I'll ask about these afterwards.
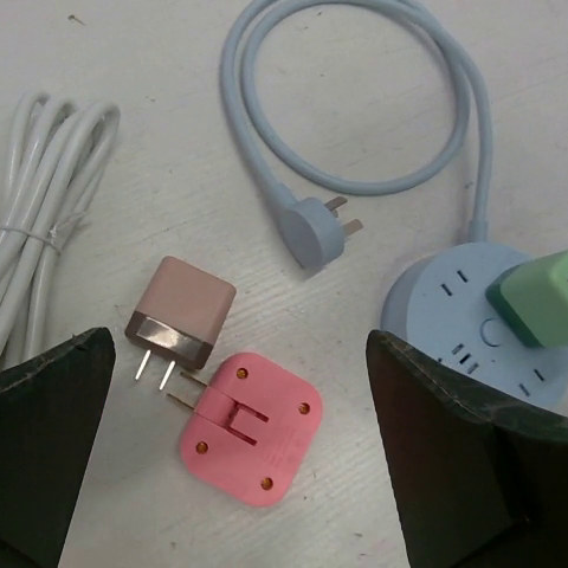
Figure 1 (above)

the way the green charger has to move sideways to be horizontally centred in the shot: left.
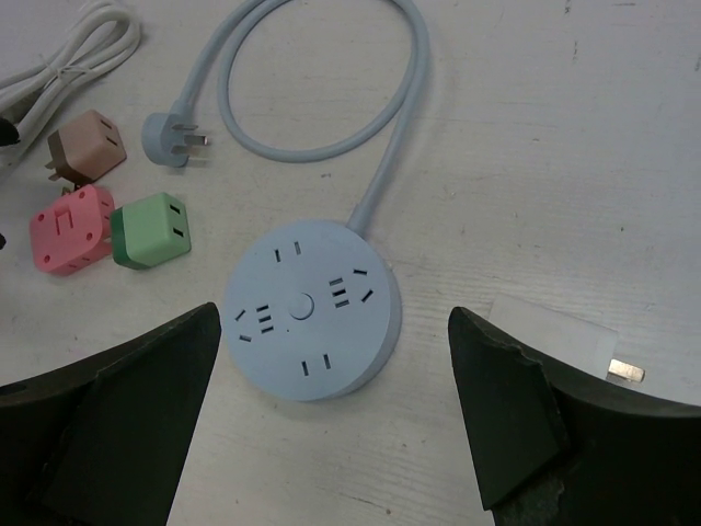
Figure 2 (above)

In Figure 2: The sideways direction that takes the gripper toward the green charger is left.
